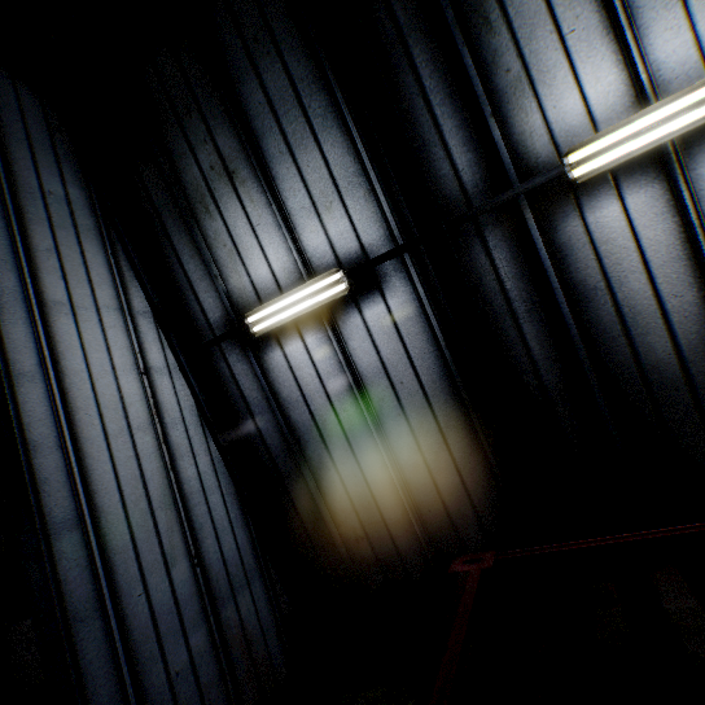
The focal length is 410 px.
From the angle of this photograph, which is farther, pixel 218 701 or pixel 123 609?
pixel 218 701

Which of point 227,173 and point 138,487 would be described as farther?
point 227,173

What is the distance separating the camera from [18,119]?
553cm

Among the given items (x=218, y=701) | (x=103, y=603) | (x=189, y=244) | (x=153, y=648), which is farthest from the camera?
(x=189, y=244)

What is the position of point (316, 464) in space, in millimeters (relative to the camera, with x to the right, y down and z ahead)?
(-599, 1865, 6812)

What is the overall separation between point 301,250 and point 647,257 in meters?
4.30

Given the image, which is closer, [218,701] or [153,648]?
[153,648]

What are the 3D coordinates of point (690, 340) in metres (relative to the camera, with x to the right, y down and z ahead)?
(3.88, -0.14, 5.02)

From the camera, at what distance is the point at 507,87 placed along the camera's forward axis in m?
5.03

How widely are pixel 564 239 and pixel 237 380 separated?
5.15m

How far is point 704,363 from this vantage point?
5.03 meters

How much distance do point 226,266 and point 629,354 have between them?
5.70 m

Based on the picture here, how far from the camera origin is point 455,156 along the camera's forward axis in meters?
5.32

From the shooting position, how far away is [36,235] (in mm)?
5139

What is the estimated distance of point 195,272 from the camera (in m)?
6.74

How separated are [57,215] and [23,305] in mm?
1591

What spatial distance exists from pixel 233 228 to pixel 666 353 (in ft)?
19.7

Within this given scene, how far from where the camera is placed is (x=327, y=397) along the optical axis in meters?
6.50

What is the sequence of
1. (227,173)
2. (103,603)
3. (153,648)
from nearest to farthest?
(103,603) → (153,648) → (227,173)

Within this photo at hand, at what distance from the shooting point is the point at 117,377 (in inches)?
214

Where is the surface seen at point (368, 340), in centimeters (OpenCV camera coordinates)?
(23, -18, 612)

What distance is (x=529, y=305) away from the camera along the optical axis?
5425 mm

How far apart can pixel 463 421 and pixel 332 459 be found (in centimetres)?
217
